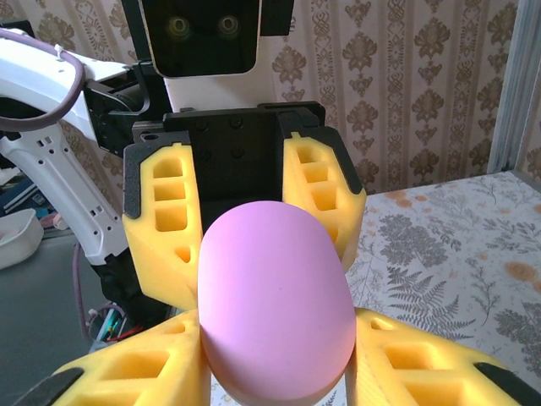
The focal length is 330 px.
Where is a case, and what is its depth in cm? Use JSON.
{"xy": [275, 309], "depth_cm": 8.0}
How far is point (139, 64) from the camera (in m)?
0.23
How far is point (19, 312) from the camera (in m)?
0.62
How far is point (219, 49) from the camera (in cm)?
12.9
